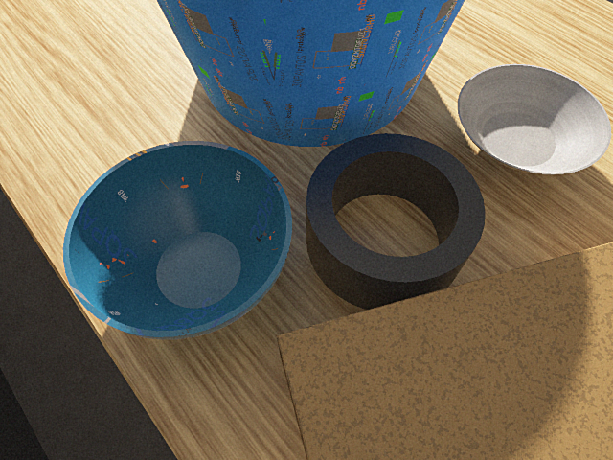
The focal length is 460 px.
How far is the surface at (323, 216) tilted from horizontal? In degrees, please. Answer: 0°
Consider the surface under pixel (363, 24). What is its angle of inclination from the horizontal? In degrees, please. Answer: 80°
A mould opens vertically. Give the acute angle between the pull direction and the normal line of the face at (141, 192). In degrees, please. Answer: 62°
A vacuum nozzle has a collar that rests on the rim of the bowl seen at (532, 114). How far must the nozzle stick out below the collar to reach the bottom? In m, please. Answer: 0.025 metres
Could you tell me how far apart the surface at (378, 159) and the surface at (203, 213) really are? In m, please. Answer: 0.124 metres
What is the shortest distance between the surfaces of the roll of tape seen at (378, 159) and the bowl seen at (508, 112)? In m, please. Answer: 0.032 metres
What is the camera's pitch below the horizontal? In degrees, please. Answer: 60°
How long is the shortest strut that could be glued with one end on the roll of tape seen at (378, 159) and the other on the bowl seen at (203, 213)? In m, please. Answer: 0.011 metres
